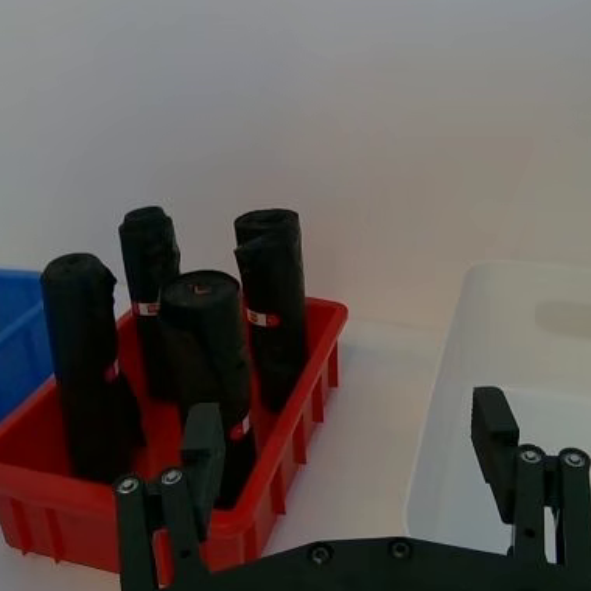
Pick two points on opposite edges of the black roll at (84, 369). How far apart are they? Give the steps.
Physical span ~ 3.7 cm
Endpoints: (55, 374), (117, 364)
Span in pixels = sqrt((117 - 55)**2 + (374 - 364)**2) = 63 px
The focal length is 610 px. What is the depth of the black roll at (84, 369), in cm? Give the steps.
Depth = focal length * physical span / span in pixels = 610 * 3.7 / 63 = 35.8 cm
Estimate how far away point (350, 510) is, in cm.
40.5
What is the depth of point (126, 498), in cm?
13.3
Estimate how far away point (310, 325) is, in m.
0.51
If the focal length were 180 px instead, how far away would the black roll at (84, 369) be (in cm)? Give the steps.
Depth = focal length * physical span / span in pixels = 180 * 3.7 / 63 = 10.6 cm
